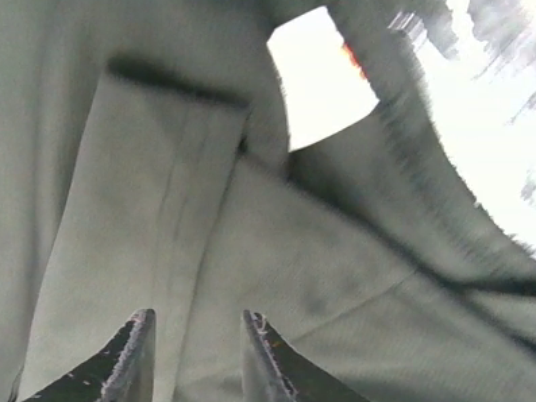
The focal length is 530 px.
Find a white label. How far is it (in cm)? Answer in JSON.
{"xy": [327, 93], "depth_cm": 14.7}
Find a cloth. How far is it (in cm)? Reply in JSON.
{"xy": [57, 158], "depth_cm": 17.6}
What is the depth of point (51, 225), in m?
0.191
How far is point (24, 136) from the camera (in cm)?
17.5
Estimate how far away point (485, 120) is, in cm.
14.2
